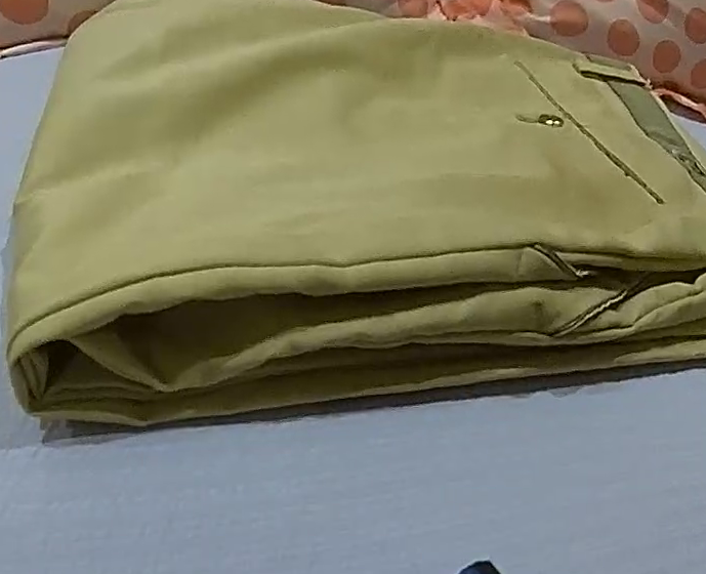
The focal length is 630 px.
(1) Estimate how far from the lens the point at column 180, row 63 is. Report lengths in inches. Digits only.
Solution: 8.8
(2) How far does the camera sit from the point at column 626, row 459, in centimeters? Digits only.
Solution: 15.2
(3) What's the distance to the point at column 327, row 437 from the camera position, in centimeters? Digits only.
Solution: 13.8
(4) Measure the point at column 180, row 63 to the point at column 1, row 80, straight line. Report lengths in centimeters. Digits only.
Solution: 12.8
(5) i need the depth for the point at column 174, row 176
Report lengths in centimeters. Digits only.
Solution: 17.4
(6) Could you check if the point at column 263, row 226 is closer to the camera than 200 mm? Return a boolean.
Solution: true
